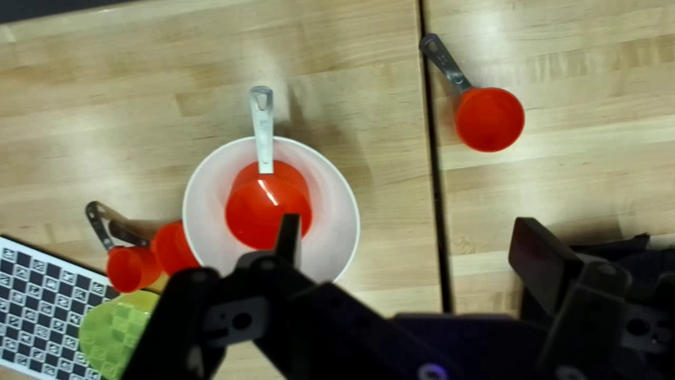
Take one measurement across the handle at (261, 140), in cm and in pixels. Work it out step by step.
Physical size: about 7.9 cm
Edge pixels: (261, 86), (262, 173)
Size in pixels = sqrt((262 - 261)^2 + (173 - 86)^2) = 87 px
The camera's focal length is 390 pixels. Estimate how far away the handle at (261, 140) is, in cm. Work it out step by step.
Distance = focal length * physical size / size in pixels = 390 * 7.9 / 87 = 35.4 cm
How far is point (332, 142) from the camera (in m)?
0.426
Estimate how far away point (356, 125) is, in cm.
41.9
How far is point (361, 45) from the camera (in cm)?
39.7
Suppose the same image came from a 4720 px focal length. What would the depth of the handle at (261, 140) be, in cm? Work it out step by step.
Distance = focal length * physical size / size in pixels = 4720 * 7.9 / 87 = 428.6 cm
